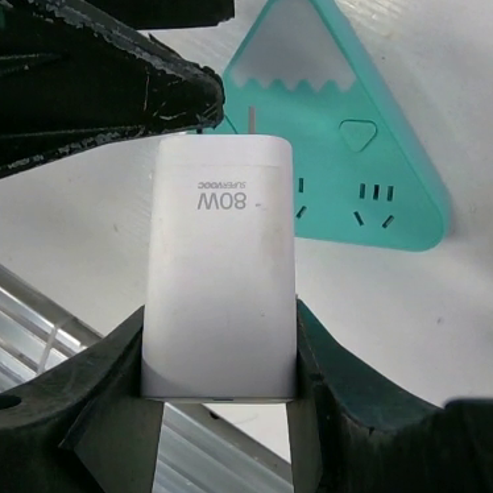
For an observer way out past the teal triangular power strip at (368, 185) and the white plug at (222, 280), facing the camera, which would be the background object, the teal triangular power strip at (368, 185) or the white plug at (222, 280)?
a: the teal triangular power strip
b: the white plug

b

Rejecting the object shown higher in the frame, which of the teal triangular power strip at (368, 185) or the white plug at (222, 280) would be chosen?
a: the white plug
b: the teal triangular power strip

a

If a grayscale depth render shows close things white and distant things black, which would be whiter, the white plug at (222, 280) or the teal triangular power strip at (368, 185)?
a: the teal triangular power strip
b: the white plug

b

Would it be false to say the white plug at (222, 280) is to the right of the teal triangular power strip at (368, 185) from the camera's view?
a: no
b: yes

b

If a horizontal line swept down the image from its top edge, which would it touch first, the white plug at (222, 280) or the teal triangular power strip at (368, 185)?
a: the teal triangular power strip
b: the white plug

a

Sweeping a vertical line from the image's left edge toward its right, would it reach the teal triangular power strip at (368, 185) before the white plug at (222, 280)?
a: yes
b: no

b

